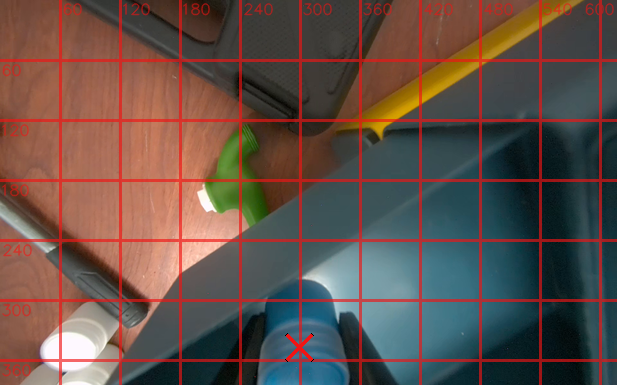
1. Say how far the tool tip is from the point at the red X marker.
1.2 in
